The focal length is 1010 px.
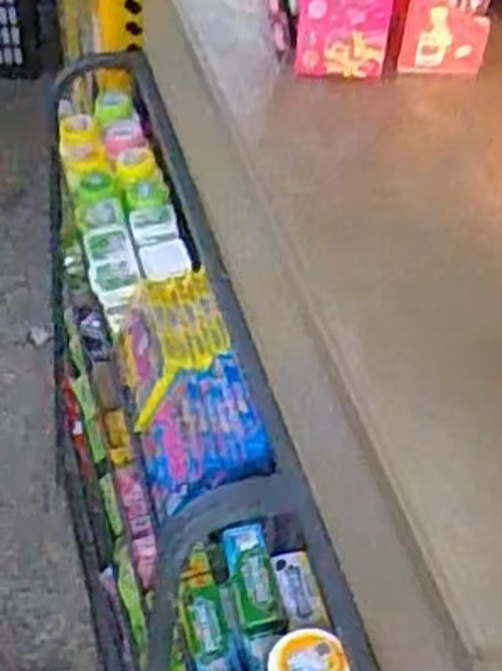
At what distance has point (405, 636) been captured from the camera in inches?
23.58

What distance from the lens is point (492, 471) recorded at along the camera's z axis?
546mm

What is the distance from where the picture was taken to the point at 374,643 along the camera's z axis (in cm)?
60.6

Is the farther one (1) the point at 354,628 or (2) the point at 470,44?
(2) the point at 470,44

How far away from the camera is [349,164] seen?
75.1cm

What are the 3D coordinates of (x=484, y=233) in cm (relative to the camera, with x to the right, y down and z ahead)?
(16.0, -6.8, 70.6)

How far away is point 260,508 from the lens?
688 mm

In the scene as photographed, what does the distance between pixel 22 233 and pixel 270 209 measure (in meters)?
1.340

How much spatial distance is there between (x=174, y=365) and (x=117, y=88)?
39.0cm

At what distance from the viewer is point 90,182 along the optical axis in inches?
39.38

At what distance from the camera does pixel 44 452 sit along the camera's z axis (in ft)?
5.464

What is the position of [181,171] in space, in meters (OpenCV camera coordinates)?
(-0.065, -0.151, 0.987)

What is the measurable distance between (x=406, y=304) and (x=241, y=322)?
0.191 m

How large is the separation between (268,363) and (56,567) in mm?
865

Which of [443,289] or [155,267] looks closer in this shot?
[443,289]

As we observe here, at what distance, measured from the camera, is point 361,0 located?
0.797 metres

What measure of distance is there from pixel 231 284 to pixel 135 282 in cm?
10.1

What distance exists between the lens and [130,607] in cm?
96.4

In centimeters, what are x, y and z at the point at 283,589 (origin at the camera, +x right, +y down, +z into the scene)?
(2.3, 17.9, 69.4)

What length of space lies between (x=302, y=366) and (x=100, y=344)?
0.425 metres
